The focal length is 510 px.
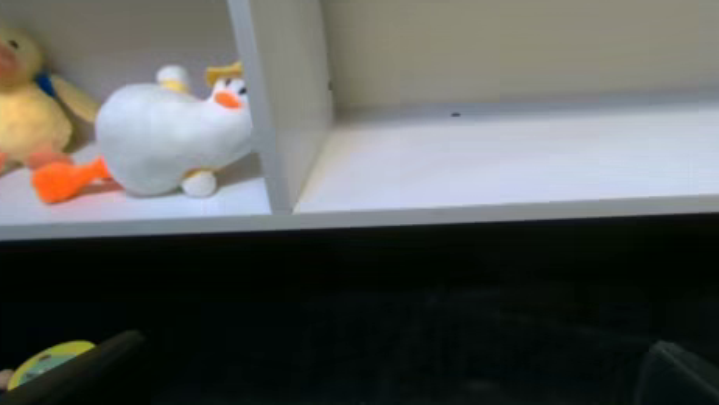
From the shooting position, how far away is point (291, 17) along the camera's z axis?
0.348 m

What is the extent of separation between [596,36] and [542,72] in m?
0.053

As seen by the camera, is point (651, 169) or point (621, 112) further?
point (621, 112)

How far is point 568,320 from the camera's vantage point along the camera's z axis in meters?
0.332

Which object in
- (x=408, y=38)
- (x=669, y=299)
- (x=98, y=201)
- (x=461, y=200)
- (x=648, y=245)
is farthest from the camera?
(x=408, y=38)

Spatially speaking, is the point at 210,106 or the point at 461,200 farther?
the point at 210,106

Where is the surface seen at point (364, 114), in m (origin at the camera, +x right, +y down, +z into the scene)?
(0.006, -0.080, 0.464)

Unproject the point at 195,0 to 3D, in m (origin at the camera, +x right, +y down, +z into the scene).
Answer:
(-0.137, -0.169, 0.433)

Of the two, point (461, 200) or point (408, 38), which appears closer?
point (461, 200)

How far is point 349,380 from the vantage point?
1.030 ft

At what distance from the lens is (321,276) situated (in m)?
0.412

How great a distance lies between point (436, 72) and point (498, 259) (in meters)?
0.174

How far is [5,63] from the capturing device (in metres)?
0.413

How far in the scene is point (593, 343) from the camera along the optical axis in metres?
0.312

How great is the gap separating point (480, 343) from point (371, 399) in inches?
3.10

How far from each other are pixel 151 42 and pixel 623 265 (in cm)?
43.1

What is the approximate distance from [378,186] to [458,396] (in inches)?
5.48

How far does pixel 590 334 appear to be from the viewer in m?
0.319

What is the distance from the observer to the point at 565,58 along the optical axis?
431 millimetres

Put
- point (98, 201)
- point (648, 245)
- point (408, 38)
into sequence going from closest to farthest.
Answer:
point (98, 201)
point (648, 245)
point (408, 38)

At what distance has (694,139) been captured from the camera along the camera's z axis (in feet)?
1.143

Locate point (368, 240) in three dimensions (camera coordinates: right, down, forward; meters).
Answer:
(0.008, 0.033, 0.450)

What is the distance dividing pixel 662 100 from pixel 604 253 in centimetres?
14.7
